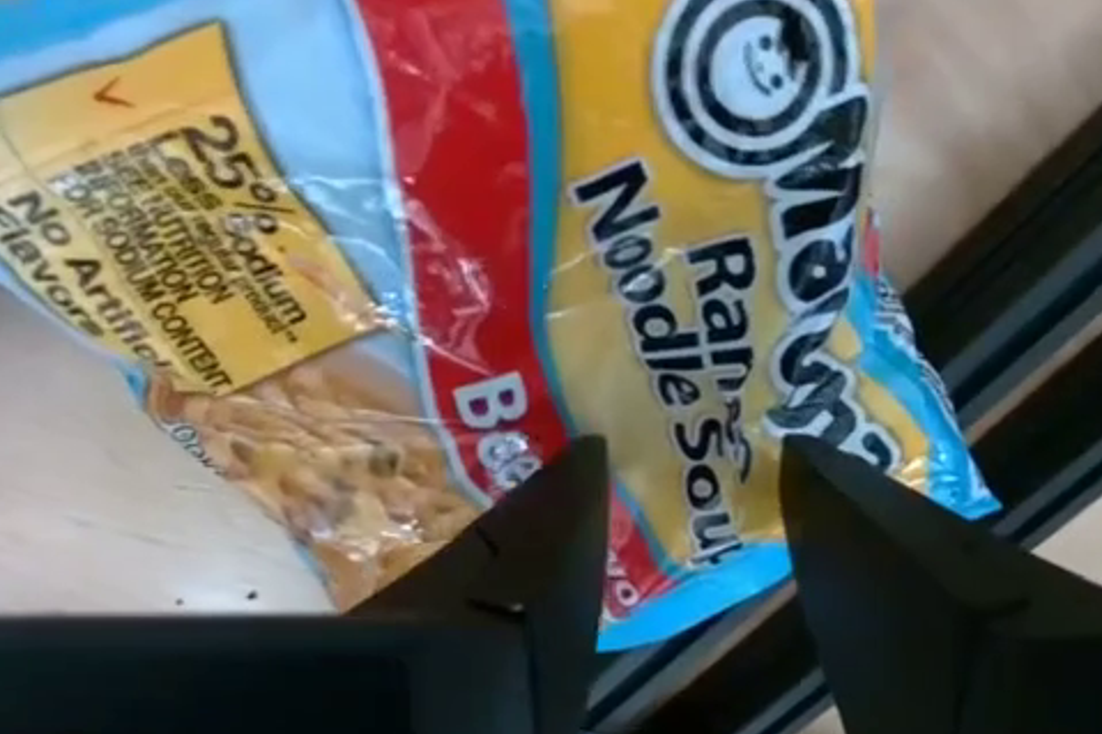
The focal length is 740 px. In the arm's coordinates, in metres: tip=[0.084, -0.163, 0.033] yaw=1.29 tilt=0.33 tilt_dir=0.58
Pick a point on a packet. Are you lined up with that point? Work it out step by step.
Packet: at (410, 171)
Spot straight below the gripper: (691, 458)
Offset right in the image ≈ -0.034 m
Offset up in the image ≈ 0.044 m
Image right, in the arm's axes = (cos(yaw), sin(yaw)) = (cos(1.29), sin(1.29)) = (0.277, 0.961)
Image up, in the arm's axes = (-sin(yaw), cos(yaw)) = (-0.961, 0.277)
Move = offset right * image right + offset up * image up = -0.034 * (0.277, 0.961) + 0.044 * (-0.961, 0.277) = (-0.052, -0.020) m
Target = tip + move = (0.084, -0.163) + (-0.052, -0.020) = (0.032, -0.183) m
Length of the move = sqrt((-0.052)^2 + (-0.020)^2) = 0.056 m
Lined up (within 0.02 m)? 0.056 >= 0.02, so no
